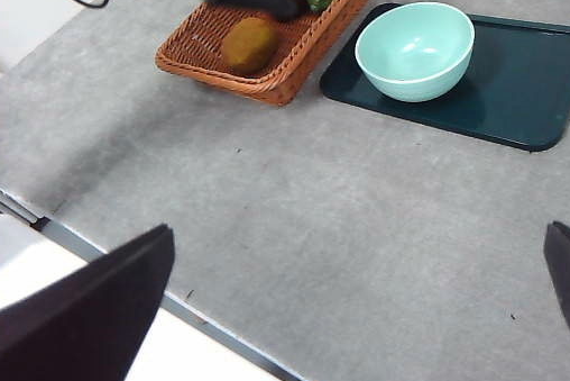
Measured at the fingertips, my distance to the bowl at (413, 51) is 45 centimetres.
The along-axis distance from the fingertips to the dark tray at (515, 96) works out to 37 centimetres.
To reach the dark tray at (515, 96), the hand has to go right.
